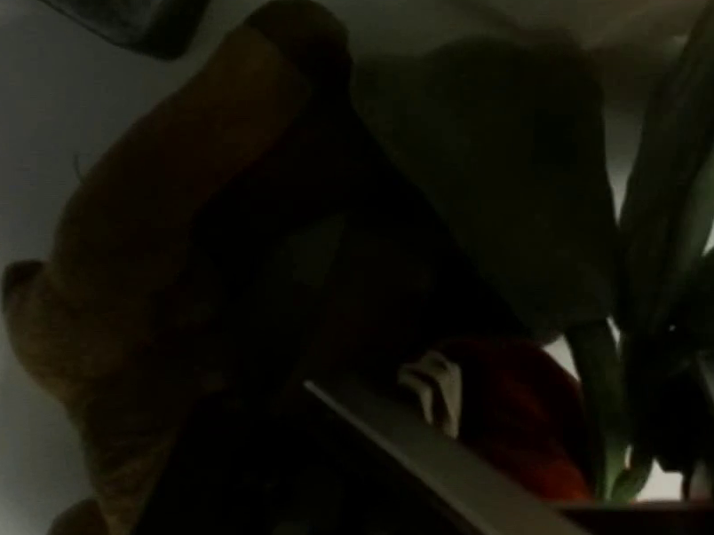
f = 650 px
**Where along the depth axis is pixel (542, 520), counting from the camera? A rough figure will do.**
Approx. 8 centimetres

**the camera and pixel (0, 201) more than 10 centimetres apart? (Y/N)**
Y

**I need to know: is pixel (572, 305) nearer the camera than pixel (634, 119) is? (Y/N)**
Y

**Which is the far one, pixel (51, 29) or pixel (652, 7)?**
Pixel (51, 29)

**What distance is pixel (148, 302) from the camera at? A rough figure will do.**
Approx. 14 centimetres

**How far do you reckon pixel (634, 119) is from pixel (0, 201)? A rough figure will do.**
Approx. 20 centimetres

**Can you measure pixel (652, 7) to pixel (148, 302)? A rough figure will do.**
Approx. 14 centimetres

